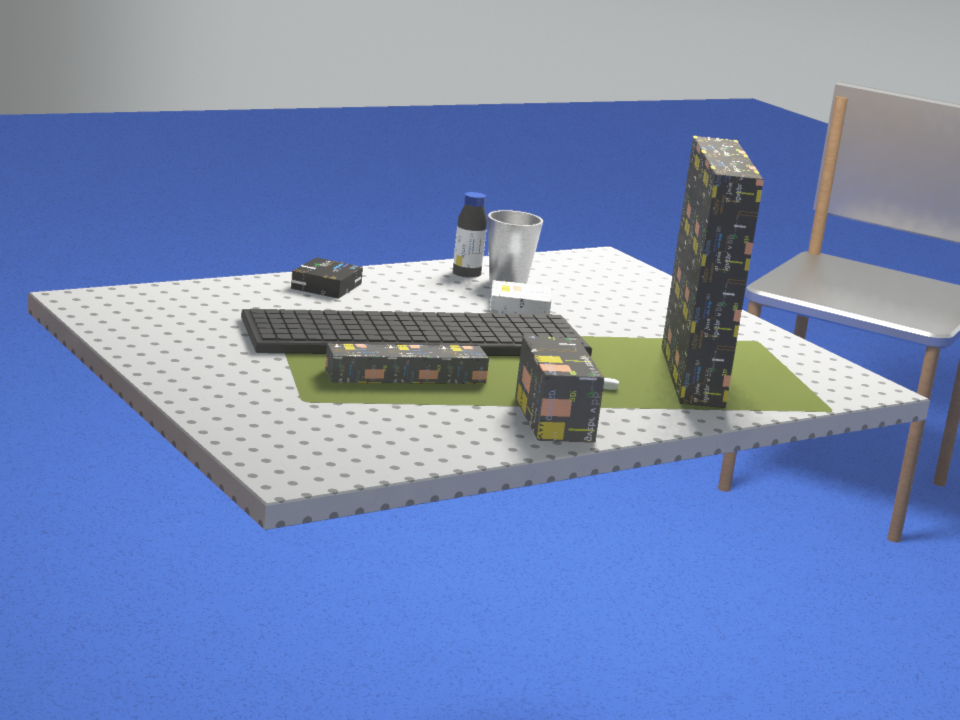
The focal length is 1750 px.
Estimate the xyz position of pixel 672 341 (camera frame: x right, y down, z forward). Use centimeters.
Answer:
(24.5, -2.4, 223.2)

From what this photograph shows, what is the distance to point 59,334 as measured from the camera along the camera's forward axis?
2178mm

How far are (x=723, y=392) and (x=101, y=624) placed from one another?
1.328 meters

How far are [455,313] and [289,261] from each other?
280.8 centimetres

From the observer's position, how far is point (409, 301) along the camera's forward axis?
2.395 metres

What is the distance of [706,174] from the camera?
209.6 centimetres

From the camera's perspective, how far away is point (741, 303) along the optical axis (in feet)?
6.844

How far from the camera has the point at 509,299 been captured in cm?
237.6

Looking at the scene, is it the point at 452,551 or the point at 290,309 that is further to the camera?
the point at 452,551

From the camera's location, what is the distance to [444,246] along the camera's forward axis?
5386 mm

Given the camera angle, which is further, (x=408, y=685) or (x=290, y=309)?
(x=408, y=685)

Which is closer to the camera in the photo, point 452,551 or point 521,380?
point 521,380

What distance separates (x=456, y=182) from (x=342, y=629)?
3315mm

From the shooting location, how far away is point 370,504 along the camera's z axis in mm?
1804

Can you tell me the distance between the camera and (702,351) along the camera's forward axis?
2.106 meters

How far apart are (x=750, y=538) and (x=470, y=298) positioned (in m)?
1.362

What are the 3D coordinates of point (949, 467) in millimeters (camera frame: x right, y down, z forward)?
(1095, 251, 4088)
